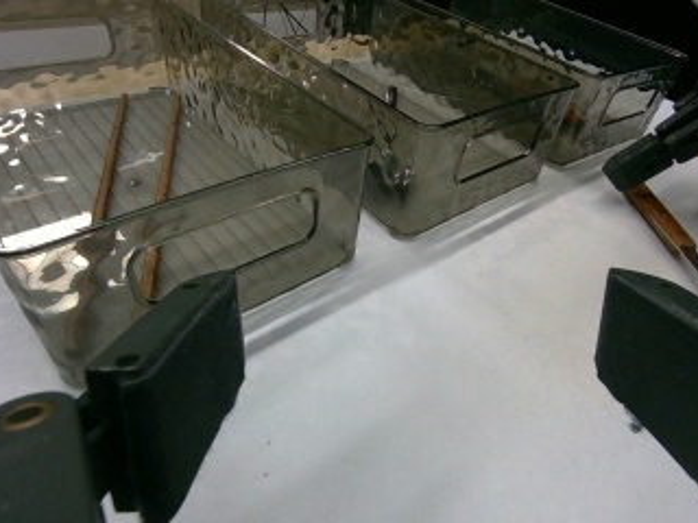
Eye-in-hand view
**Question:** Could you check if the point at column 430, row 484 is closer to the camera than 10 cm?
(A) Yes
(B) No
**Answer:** (B)

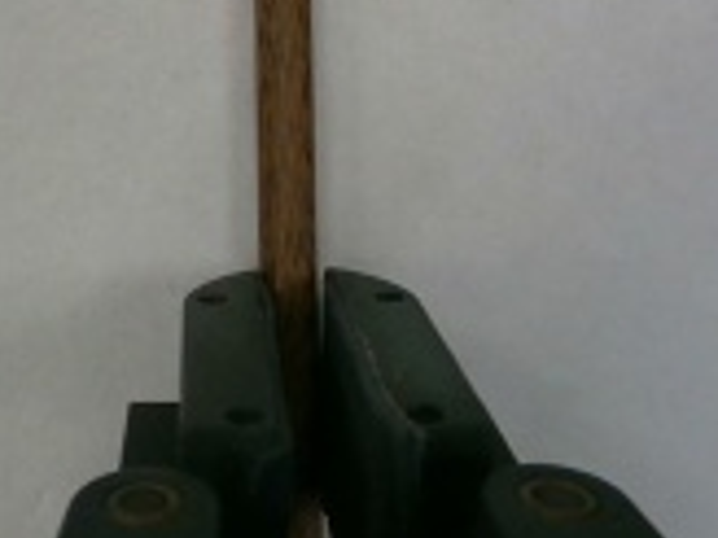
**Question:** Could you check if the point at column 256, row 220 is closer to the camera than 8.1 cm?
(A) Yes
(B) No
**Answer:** (B)

